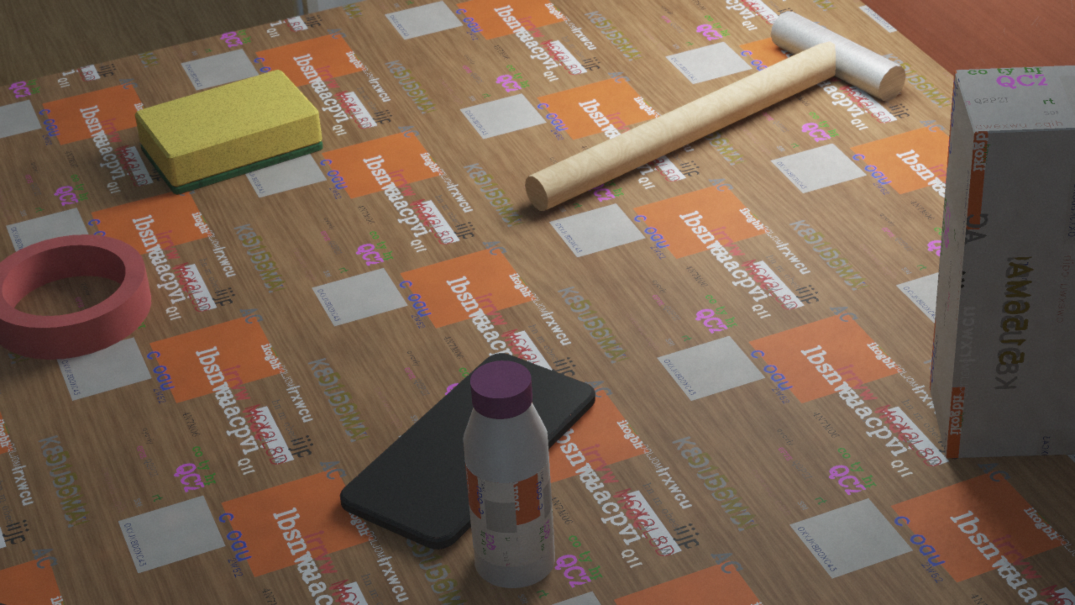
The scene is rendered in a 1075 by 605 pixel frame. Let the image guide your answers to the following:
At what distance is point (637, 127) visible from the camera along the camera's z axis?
1.364m

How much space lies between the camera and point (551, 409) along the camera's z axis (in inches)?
45.22

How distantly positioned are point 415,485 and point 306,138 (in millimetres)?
374

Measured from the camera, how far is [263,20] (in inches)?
120.06

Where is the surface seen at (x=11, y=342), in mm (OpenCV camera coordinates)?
(-320, 24, 1228)

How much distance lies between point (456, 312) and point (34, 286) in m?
0.274

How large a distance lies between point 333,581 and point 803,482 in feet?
0.850

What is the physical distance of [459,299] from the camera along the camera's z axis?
1254mm

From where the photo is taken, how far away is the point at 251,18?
305.6 cm

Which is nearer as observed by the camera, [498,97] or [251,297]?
[251,297]

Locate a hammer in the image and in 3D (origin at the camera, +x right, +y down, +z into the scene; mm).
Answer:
[723, 107], at (127, -133, 1385)

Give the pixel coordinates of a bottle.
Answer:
(508,478)

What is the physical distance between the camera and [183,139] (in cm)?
136.7

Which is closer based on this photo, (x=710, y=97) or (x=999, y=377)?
(x=999, y=377)

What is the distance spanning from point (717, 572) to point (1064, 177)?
26.6 centimetres

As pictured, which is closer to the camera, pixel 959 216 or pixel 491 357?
pixel 959 216

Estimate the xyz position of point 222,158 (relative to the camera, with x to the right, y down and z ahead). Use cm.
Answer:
(-21.3, -9.8, 137.1)

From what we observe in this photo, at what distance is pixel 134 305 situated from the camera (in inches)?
48.79

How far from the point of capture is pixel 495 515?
101.7cm
